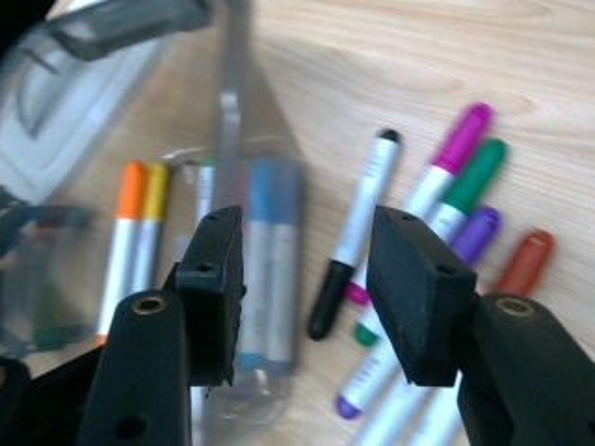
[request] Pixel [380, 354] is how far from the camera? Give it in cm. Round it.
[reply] It's roughly 22 centimetres from the lens.
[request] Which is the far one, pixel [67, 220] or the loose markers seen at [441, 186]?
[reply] Pixel [67, 220] lies farther out.
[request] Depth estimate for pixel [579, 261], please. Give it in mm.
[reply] Pixel [579, 261] sits about 213 millimetres away.
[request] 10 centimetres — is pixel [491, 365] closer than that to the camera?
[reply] Yep
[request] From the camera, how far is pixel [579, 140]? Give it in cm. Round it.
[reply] 23 centimetres, roughly.
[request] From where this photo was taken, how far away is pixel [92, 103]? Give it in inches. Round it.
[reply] I'd say 15 inches.
